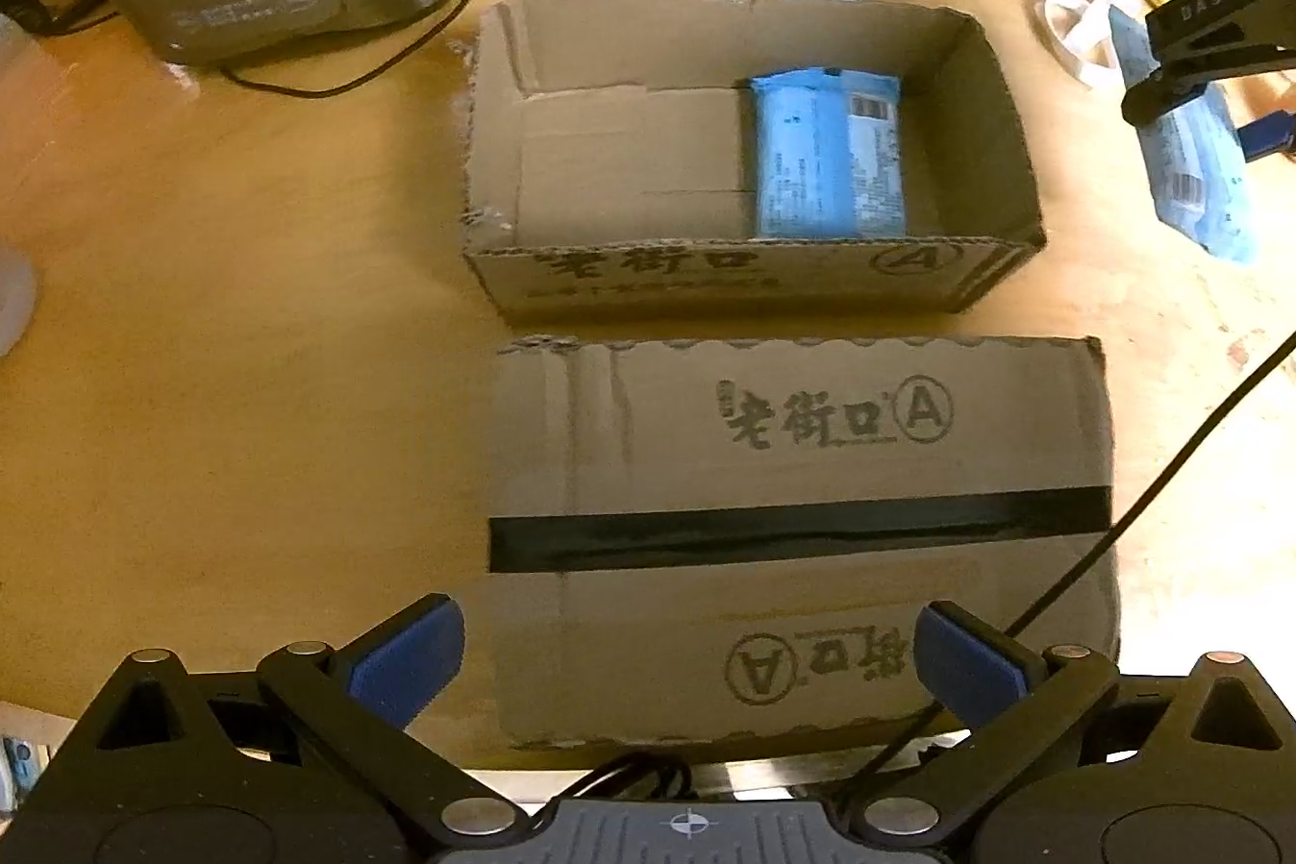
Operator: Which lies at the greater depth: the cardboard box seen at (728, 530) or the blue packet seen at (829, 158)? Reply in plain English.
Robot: Between the blue packet seen at (829, 158) and the cardboard box seen at (728, 530), the one that lies farther from the camera is the blue packet.
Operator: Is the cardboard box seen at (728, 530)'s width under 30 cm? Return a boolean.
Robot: true
